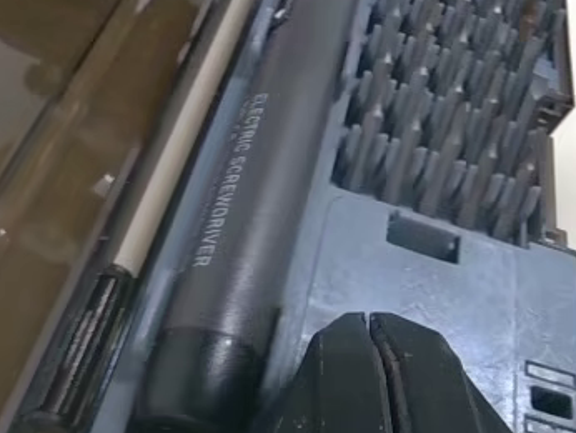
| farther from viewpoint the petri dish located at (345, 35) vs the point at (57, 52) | Not in view |
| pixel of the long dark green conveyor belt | No long dark green conveyor belt in this image |
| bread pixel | No bread visible |
| the dark screwdriver handle located at (265, 200) z-depth | 12 centimeters |
| the point at (153, 179) camera distance | 13 centimeters |
